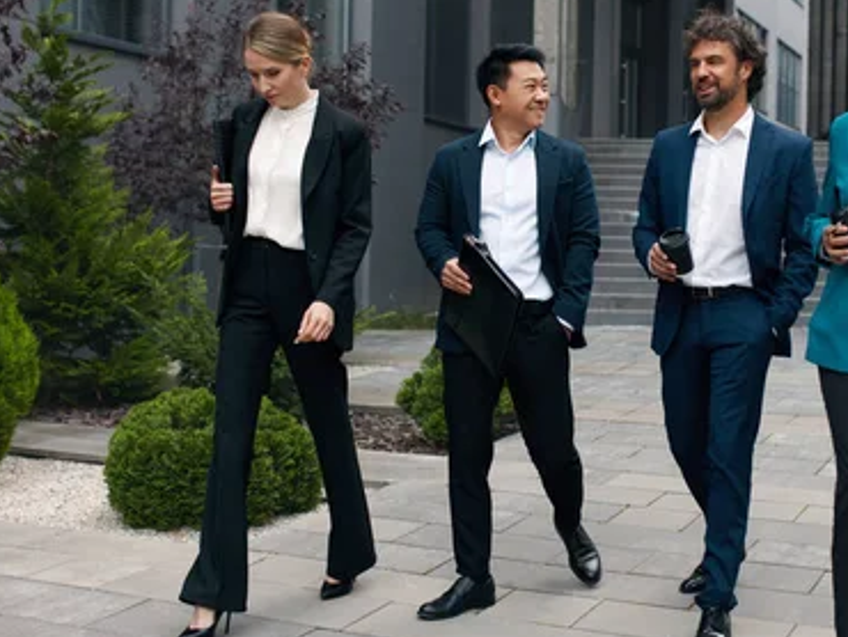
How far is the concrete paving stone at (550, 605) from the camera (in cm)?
515.2
